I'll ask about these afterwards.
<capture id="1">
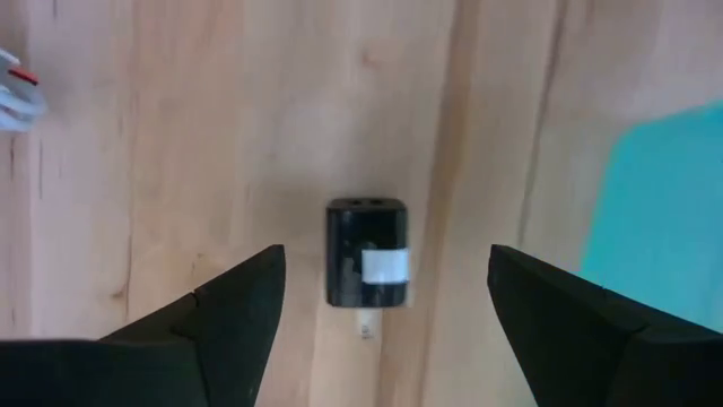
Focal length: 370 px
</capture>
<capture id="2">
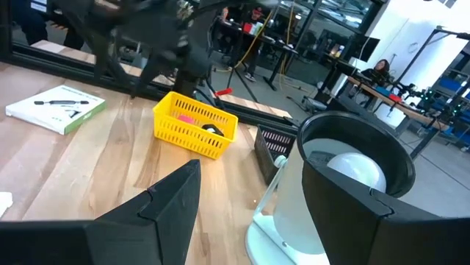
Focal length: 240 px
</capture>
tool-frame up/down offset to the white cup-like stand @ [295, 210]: 108 millimeters down
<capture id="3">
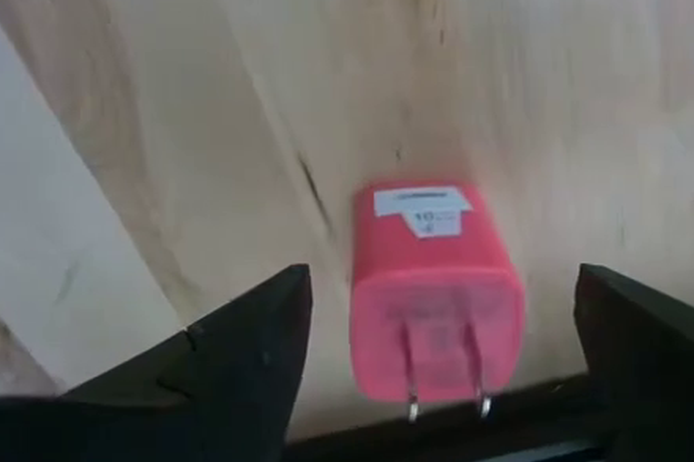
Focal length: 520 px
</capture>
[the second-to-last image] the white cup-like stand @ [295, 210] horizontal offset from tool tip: 53 millimeters right
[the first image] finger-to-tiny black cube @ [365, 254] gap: 28 millimeters
